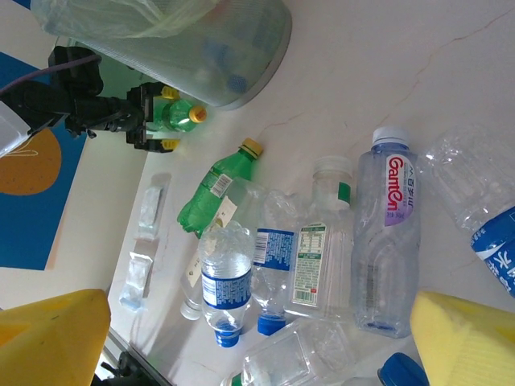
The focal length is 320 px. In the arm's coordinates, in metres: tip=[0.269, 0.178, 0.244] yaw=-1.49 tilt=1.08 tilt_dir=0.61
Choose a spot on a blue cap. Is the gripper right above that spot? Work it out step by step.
Blue cap: at (401, 370)
Going straight down, the gripper lands at: (460, 319)
Gap right in the picture ≈ -0.039 m
Gap up in the picture ≈ -0.036 m
Picture right, in the arm's axes = (cos(yaw), sin(yaw)) = (cos(-1.49), sin(-1.49)) = (0.081, -0.997)
Picture up, in the arm's axes = (-sin(yaw), cos(yaw)) = (0.997, 0.081)
Move = gap right × picture right + gap up × picture up = -0.039 × (0.081, -0.997) + (-0.036) × (0.997, 0.081) = (-0.039, 0.036) m
Goal = tip + move = (0.269, 0.178) + (-0.039, 0.036) = (0.230, 0.214) m
Length of the move = √((-0.039)² + 0.036²) = 0.053 m
Lined up (within 0.02 m)? 0.053 ≥ 0.02, so no
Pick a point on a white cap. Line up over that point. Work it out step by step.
White cap: at (387, 134)
Going straight down, the gripper lands at: (460, 319)
Gap right in the picture ≈ -0.016 m
Gap up in the picture ≈ 0.158 m
Picture right, in the arm's axes = (cos(yaw), sin(yaw)) = (cos(-1.49), sin(-1.49)) = (0.081, -0.997)
Picture up, in the arm's axes = (-sin(yaw), cos(yaw)) = (0.997, 0.081)
Move = gap right × picture right + gap up × picture up = -0.016 × (0.081, -0.997) + 0.158 × (0.997, 0.081) = (0.156, 0.029) m
Goal = tip + move = (0.269, 0.178) + (0.156, 0.029) = (0.425, 0.207) m
Length of the move = √(0.156² + 0.029²) = 0.159 m
Already lined up (within 0.02 m)? 0.159 ≥ 0.02, so no
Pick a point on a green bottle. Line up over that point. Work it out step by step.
Green bottle: at (197, 213)
Going straight down, the gripper lands at: (460, 319)
Gap right in the picture ≈ -0.283 m
Gap up in the picture ≈ 0.139 m
Picture right, in the arm's axes = (cos(yaw), sin(yaw)) = (cos(-1.49), sin(-1.49)) = (0.081, -0.997)
Picture up, in the arm's axes = (-sin(yaw), cos(yaw)) = (0.997, 0.081)
Move = gap right × picture right + gap up × picture up = -0.283 × (0.081, -0.997) + 0.139 × (0.997, 0.081) = (0.116, 0.293) m
Goal = tip + move = (0.269, 0.178) + (0.116, 0.293) = (0.385, 0.471) m
Length of the move = √(0.116² + 0.293²) = 0.315 m
Already lined up (within 0.02 m)? 0.315 ≥ 0.02, so no
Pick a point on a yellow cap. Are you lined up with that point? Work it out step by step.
Yellow cap: at (251, 146)
Going straight down, the gripper lands at: (460, 319)
Gap right in the picture ≈ -0.212 m
Gap up in the picture ≈ 0.234 m
Picture right, in the arm's axes = (cos(yaw), sin(yaw)) = (cos(-1.49), sin(-1.49)) = (0.081, -0.997)
Picture up, in the arm's axes = (-sin(yaw), cos(yaw)) = (0.997, 0.081)
Move = gap right × picture right + gap up × picture up = -0.212 × (0.081, -0.997) + 0.234 × (0.997, 0.081) = (0.216, 0.230) m
Goal = tip + move = (0.269, 0.178) + (0.216, 0.230) = (0.485, 0.408) m
Length of the move = √(0.216² + 0.230²) = 0.316 m
Lined up (within 0.02 m)? 0.316 ≥ 0.02, so no
